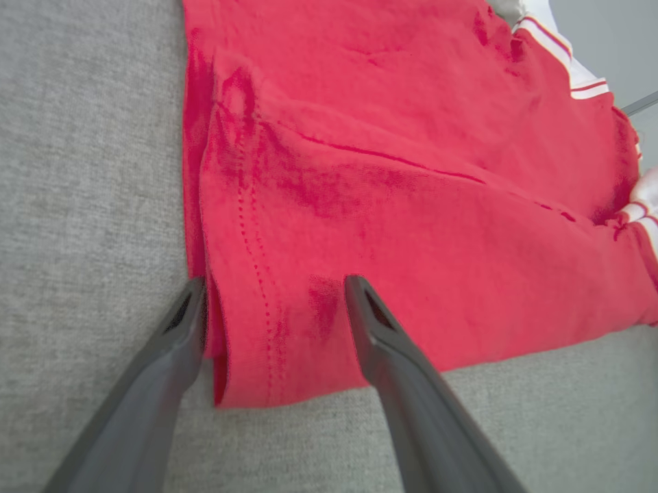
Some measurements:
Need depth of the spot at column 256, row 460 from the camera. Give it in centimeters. 9.2 cm
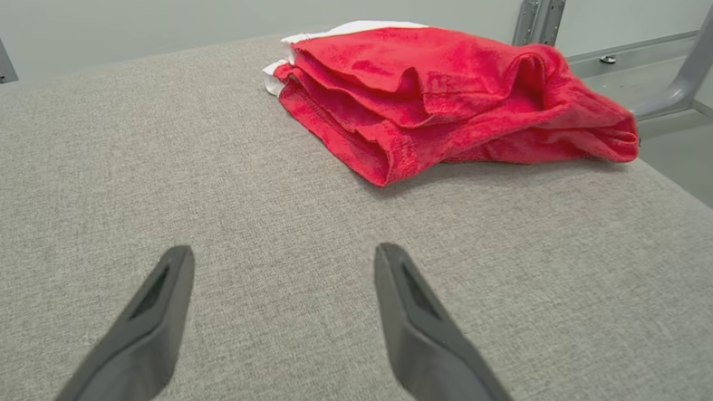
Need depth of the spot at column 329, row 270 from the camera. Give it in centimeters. 19.8 cm
